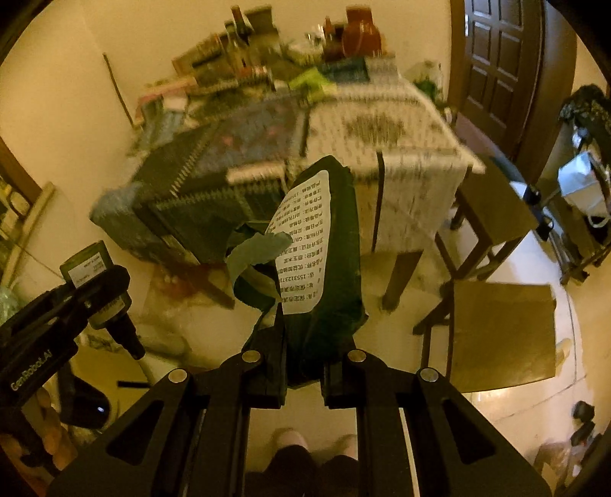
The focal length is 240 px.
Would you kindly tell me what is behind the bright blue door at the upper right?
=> The door is dark brown, not bright blue, and it looks closed.
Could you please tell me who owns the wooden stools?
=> I can't tell who owns them from the photo.
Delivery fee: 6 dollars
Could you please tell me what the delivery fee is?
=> 6 dollars
Pixel <336, 362> and pixel <463, 257>: which one is nearer to the camera? Return JSON.
=> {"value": "pixel <336, 362>"}
Check: pixel <134, 269> nearer than 2000 mm to camera? Return JSON.
=> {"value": true}
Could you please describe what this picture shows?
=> A black gripper holds a dark green packet with a white printed label in a room with a cloth-covered table, wooden stools and a dark door.
